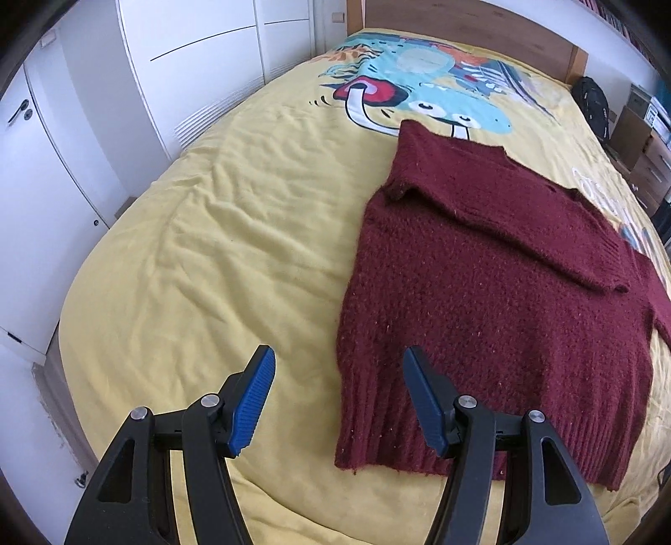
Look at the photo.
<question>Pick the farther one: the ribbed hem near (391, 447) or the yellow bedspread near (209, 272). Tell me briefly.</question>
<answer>The yellow bedspread is farther.</answer>
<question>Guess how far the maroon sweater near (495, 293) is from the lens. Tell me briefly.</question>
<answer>Its depth is about 22.1 cm.</answer>
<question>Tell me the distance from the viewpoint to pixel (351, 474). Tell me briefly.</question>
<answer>About 16.9 cm from the camera.</answer>
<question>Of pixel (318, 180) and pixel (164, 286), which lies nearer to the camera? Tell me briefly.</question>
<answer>Pixel (164, 286), it seems.</answer>
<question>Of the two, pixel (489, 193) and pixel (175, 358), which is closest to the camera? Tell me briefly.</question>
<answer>Pixel (175, 358) is nearer.</answer>
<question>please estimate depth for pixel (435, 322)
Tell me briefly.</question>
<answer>Roughly 21.3 cm from the viewpoint.</answer>
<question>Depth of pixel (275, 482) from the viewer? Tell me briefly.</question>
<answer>That's 16.7 cm.</answer>
